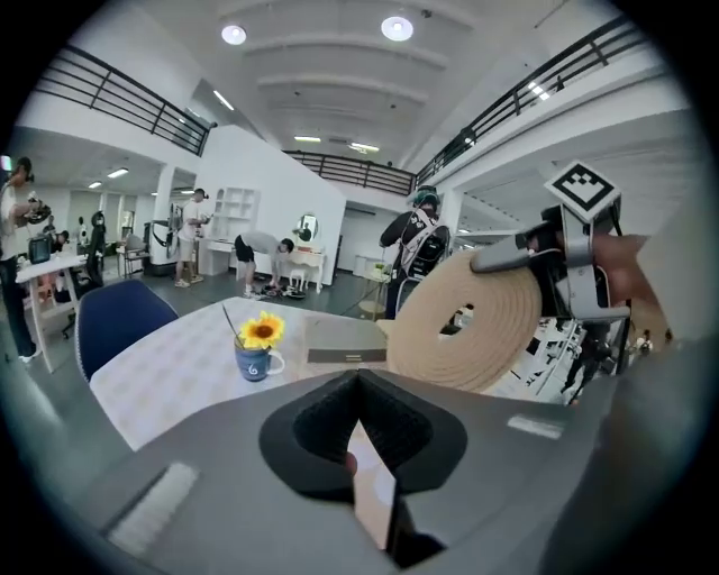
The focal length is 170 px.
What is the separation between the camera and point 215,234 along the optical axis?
288.3cm

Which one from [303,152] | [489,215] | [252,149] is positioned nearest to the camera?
[252,149]

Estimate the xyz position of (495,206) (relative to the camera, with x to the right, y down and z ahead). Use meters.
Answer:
(3.050, -1.779, 2.950)

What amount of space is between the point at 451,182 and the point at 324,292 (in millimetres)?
3141

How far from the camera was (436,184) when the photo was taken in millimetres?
2945

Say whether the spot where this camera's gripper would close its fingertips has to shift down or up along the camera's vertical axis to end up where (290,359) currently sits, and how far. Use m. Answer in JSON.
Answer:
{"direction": "down", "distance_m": 0.137}

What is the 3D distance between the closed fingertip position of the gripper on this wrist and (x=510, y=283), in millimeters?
174

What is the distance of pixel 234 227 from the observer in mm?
2977

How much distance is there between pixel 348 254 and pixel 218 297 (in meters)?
4.21

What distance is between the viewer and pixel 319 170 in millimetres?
4417

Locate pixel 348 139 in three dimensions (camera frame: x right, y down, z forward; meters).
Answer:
(-0.453, -6.546, 6.171)

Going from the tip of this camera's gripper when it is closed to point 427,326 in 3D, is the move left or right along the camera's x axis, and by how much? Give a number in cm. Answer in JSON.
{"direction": "right", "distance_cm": 8.3}

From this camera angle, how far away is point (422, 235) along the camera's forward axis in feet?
3.87

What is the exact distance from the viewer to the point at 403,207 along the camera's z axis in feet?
15.75

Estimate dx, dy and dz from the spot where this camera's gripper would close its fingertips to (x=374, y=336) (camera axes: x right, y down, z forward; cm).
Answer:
(4.1, 10.6, 40.6)

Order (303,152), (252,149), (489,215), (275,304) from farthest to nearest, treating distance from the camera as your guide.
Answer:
1. (303,152)
2. (489,215)
3. (252,149)
4. (275,304)

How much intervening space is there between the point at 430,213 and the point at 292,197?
298.0 centimetres

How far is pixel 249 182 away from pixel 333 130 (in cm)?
533.1

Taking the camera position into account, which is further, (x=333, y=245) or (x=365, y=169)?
(x=365, y=169)

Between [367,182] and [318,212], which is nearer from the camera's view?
[318,212]

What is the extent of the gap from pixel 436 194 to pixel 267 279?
11.160ft

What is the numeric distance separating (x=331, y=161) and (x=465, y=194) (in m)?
3.86

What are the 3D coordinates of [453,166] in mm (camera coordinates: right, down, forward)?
(1541, -1949, 2214)

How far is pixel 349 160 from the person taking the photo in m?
4.43

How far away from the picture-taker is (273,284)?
2.90 metres

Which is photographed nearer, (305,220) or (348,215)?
(305,220)

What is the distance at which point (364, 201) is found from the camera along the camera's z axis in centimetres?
463.6
